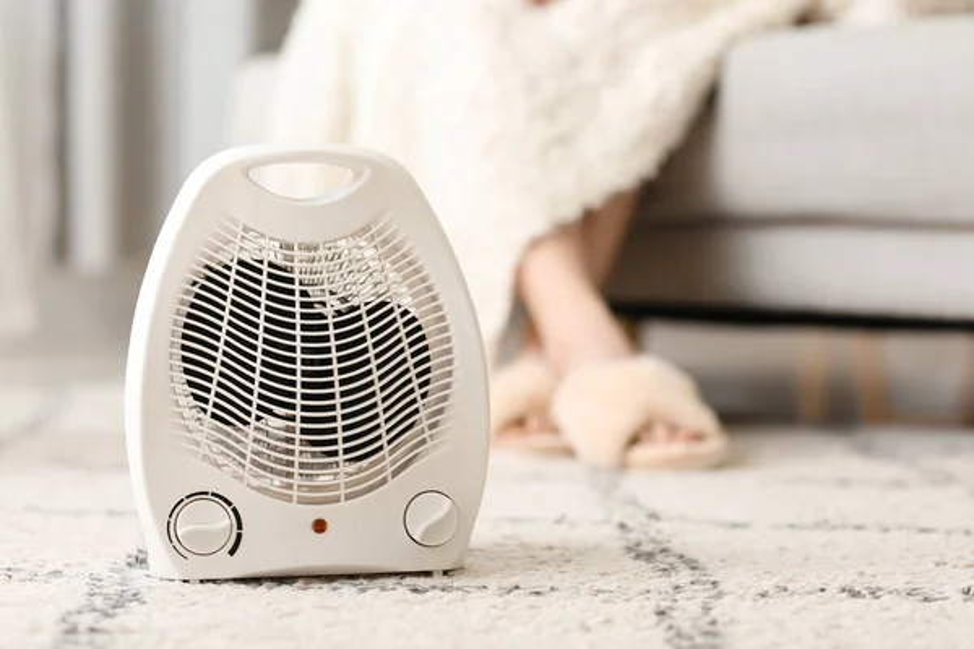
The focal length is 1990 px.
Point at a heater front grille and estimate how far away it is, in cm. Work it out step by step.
Pixel: (309, 362)
Edges: (172, 323), (448, 398)
Span in the image = √((448 − 172)² + (398 − 323)²) = 286 px
Physical span ≈ 17.3 cm
Distance = focal length × physical span / span in the image = 1990 × 17.3 / 286 = 120.4 cm
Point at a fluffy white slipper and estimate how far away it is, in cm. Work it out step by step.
Pixel: (633, 408)
Edges: (552, 399), (726, 437)
Span in the image = √((726 − 552)² + (437 − 399)²) = 178 px
Physical span ≈ 15.7 cm
Distance = focal length × physical span / span in the image = 1990 × 15.7 / 178 = 175.5 cm
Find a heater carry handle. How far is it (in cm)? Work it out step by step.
Pixel: (314, 208)
Edges: (219, 185), (395, 192)
Span in the image = √((395 − 219)² + (192 − 185)²) = 176 px
Physical span ≈ 10.6 cm
Distance = focal length × physical span / span in the image = 1990 × 10.6 / 176 = 119.9 cm
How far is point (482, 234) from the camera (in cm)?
196.5
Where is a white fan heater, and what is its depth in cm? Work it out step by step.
Pixel: (305, 378)
Edges: (296, 151), (312, 573)
Span in the image = √((312 − 296)² + (573 − 151)²) = 422 px
Physical span ≈ 25.6 cm
Distance = focal length × physical span / span in the image = 1990 × 25.6 / 422 = 120.7 cm
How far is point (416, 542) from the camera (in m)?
1.24
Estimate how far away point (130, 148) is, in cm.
322.8
